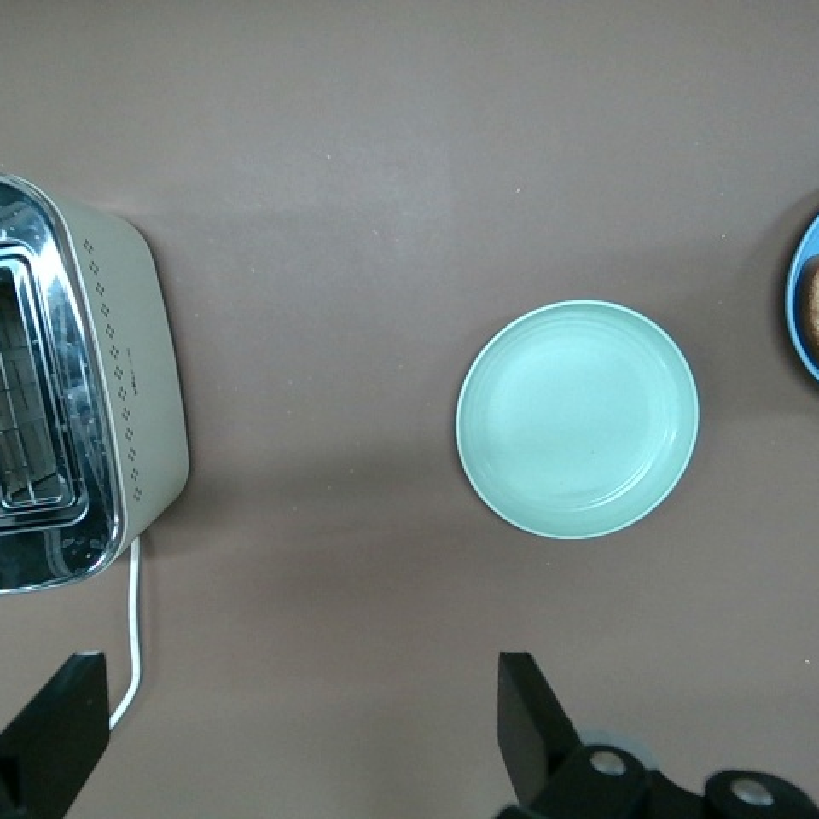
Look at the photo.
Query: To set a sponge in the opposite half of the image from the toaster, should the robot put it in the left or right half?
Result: Right
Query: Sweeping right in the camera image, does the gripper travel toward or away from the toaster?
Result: Away from
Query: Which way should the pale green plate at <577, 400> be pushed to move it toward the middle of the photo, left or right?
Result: Left
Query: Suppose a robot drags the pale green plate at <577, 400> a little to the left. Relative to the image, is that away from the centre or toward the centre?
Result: Toward the centre
